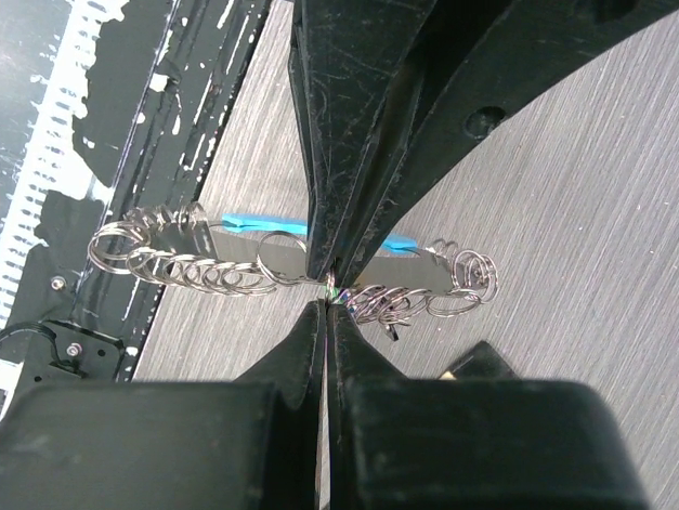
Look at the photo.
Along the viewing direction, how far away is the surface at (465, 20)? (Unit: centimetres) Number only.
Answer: 7.7
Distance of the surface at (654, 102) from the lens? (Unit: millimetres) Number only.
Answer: 353
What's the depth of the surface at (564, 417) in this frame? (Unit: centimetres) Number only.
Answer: 3.3
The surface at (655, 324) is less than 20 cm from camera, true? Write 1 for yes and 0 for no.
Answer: 0
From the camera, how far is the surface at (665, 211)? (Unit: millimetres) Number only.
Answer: 368
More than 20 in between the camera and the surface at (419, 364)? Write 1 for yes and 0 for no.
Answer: 0
